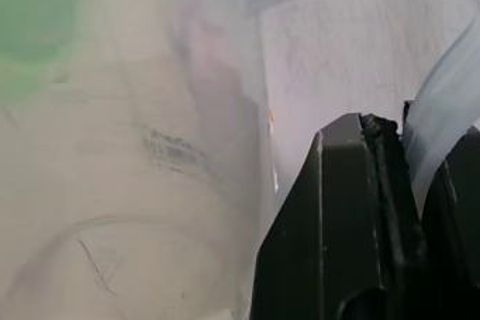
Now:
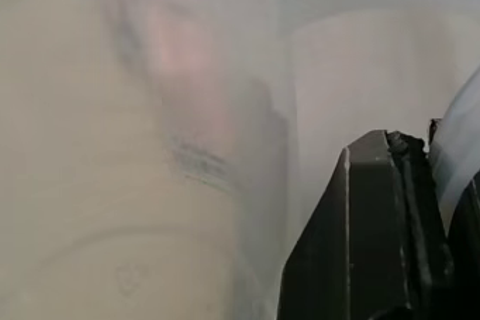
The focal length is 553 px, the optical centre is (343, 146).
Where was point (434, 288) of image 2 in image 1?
on the gripper
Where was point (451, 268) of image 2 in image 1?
on the gripper
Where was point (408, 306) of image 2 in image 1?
on the gripper
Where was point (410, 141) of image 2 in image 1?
on the gripper
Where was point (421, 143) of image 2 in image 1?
on the gripper
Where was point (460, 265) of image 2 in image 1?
on the gripper
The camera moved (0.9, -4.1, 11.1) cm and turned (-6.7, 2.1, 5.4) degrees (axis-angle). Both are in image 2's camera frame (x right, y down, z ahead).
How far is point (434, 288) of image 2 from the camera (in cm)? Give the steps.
In image 1: it moves with the camera, so can't triangulate
Depth by eye ≈ 5.7 cm
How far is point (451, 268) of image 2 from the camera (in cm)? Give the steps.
In image 1: it moves with the camera, so can't triangulate
Depth by eye ≈ 5.9 cm
